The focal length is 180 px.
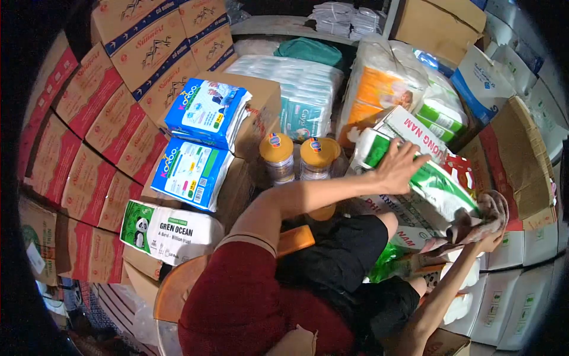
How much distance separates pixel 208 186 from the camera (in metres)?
0.449

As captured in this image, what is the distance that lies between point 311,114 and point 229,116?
0.567 meters

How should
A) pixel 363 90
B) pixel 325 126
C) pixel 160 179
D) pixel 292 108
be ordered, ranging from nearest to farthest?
1. pixel 160 179
2. pixel 363 90
3. pixel 292 108
4. pixel 325 126

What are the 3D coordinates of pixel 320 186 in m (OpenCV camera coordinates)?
(0.041, 0.012, 0.322)

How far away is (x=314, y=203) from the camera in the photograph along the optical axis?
32.4 cm

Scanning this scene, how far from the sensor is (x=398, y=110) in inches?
24.40

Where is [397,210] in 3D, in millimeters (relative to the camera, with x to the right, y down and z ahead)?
(363, 110, 579)

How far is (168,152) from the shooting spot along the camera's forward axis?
446 mm

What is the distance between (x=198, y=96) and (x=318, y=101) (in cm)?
66.2

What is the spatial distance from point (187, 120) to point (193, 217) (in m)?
0.271

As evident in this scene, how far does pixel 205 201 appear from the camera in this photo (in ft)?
1.447

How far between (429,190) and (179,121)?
0.658 metres

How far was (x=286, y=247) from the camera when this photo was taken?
38.9 centimetres

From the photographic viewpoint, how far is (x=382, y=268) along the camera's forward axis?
75.9 centimetres

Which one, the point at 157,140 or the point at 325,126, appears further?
the point at 325,126

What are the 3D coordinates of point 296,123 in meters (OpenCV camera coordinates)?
(-0.003, -0.312, 0.993)

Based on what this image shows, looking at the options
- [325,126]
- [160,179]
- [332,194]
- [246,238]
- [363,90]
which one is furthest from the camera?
[325,126]

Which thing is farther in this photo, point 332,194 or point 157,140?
point 157,140

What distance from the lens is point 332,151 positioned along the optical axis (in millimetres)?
748

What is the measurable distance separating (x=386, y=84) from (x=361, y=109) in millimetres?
200

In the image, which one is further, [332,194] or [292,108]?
[292,108]

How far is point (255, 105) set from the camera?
2.317ft

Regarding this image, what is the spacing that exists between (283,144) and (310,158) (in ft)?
0.387
